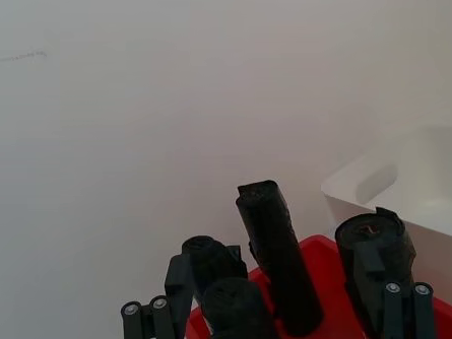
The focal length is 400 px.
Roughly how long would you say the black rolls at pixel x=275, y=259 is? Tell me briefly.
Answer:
The longest side of the black rolls at pixel x=275, y=259 is approximately 164 mm.
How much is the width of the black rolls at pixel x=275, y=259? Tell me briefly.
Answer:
Edge to edge, the black rolls at pixel x=275, y=259 spans 44 mm.
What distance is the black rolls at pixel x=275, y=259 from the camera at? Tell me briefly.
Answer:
The black rolls at pixel x=275, y=259 sits 379 mm from the camera.
